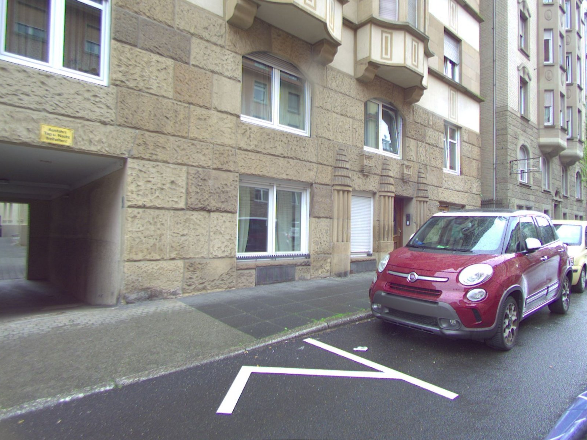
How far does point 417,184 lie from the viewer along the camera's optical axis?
1144cm

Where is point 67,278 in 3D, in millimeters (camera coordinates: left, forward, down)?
(5954, 9698, 1495)

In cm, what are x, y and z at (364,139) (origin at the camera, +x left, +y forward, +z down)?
(-189, 966, -207)

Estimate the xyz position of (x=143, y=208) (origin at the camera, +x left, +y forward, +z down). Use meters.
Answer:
(2.48, 6.05, -0.18)

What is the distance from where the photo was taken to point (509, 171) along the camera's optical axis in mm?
16472

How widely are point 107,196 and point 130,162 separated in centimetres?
137

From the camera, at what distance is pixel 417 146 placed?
37.6 ft

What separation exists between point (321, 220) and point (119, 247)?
4.40m

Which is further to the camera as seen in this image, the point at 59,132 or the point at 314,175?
the point at 314,175

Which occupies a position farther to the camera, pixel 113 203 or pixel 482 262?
pixel 113 203

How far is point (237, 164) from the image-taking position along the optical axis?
7.17m

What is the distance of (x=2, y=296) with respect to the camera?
9.08 metres

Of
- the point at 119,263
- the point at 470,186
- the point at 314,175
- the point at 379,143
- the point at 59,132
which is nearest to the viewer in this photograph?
the point at 59,132

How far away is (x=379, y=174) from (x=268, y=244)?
162 inches

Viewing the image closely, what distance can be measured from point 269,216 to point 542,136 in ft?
60.2

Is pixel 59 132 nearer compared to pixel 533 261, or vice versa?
pixel 533 261

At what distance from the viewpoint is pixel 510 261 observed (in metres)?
4.33

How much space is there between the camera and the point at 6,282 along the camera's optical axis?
1195cm

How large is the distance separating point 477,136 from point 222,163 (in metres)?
11.5

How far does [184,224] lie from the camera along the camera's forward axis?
6.50m

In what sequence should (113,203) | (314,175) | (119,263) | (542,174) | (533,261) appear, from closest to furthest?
(533,261), (119,263), (113,203), (314,175), (542,174)

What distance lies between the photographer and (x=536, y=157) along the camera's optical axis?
61.5 feet

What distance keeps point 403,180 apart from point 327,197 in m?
3.28
